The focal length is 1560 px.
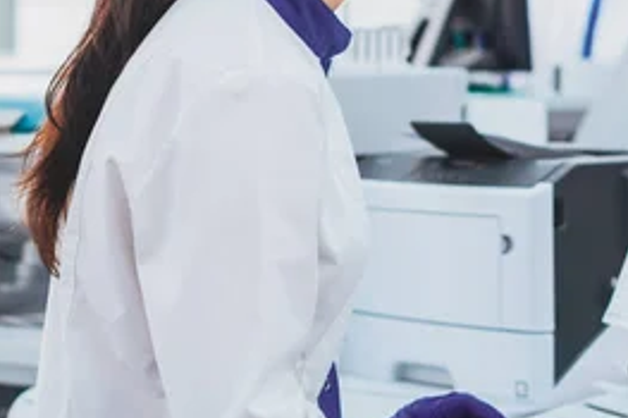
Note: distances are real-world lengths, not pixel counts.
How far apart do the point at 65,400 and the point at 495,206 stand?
0.59 m

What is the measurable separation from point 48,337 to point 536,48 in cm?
341

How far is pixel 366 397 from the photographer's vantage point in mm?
1664

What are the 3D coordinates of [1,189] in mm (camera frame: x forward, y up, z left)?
(2094, 26, 413)

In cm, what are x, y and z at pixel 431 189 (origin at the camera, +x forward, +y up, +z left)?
(168, 2, -13)

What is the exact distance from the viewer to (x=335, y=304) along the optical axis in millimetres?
1140

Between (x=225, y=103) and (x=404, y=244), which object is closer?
(x=225, y=103)

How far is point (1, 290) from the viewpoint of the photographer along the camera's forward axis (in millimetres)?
2119

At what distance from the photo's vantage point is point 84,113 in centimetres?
122

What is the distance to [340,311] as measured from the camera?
45.2 inches

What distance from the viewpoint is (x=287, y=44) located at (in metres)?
1.12

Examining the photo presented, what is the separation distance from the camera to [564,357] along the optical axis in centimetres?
162

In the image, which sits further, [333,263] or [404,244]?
[404,244]

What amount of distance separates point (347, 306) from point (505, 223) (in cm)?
47

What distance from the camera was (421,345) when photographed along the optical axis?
170cm

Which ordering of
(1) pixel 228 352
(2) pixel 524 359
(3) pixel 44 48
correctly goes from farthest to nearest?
(3) pixel 44 48 > (2) pixel 524 359 > (1) pixel 228 352

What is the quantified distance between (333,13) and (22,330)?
0.92m

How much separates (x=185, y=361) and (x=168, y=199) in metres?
0.11

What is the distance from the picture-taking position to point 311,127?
1.08m

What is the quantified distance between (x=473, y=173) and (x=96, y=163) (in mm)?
680

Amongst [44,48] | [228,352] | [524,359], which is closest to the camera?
[228,352]

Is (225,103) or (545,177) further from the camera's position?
(545,177)

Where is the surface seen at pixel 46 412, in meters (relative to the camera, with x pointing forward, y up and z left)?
(1.20, -0.15, 0.20)
